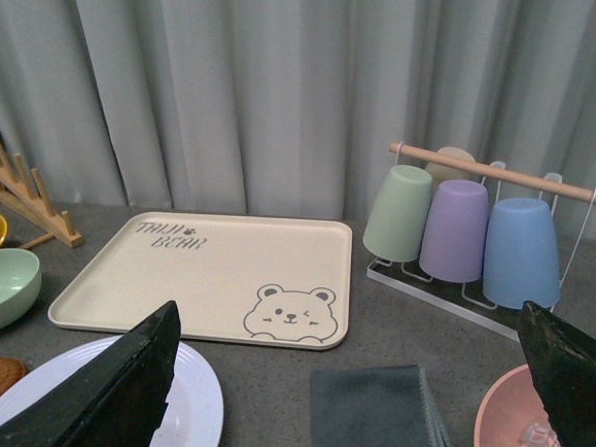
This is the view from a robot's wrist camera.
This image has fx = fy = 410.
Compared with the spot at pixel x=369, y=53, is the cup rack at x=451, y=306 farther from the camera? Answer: no
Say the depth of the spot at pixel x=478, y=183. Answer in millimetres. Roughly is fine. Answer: 503
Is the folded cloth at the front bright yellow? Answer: No, it's dark grey.
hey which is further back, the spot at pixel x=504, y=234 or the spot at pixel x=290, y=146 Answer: spot at pixel x=290, y=146
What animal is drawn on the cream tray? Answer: A simple line drawing of a winking bear's face is on the tray.
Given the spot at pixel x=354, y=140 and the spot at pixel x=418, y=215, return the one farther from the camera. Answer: spot at pixel x=354, y=140
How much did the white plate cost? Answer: The photo can't show what the plate cost, so I can't tell.
